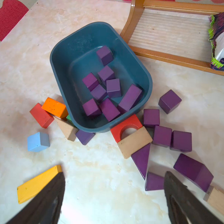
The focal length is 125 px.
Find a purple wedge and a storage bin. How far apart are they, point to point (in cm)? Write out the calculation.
Purple wedge: at (154, 181), depth: about 20.1 cm
Storage bin: at (80, 48), depth: about 34.6 cm
Gap in the image plane: about 30.6 cm
Depth gap = 34.6 - 20.1 = 14.5 cm
Total distance = sqrt(gap in the image plane^2 + depth gap^2) = sqrt(30.6^2 + 14.5^2) = 33.9 cm
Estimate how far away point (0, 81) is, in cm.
39.5
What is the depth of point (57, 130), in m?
0.30
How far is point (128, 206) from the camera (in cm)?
21.9
